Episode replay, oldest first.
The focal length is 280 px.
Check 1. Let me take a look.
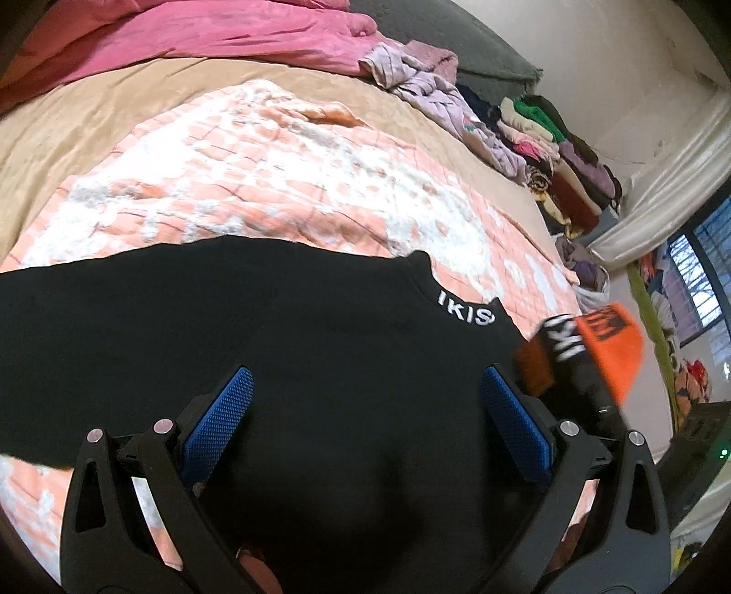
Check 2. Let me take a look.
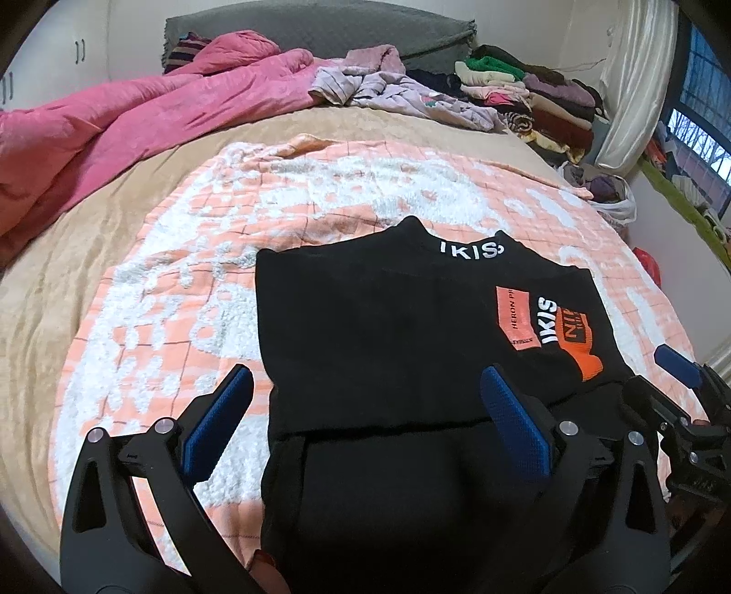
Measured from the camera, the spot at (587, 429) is 6.8 in away.
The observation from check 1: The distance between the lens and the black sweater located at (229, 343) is 5.9 in.
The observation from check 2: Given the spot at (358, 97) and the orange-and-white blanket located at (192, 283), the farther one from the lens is the spot at (358, 97).
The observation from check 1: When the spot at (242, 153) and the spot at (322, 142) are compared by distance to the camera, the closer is the spot at (242, 153).
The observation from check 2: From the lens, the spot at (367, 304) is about 9.0 in away.
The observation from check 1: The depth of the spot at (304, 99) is 16.3 in.
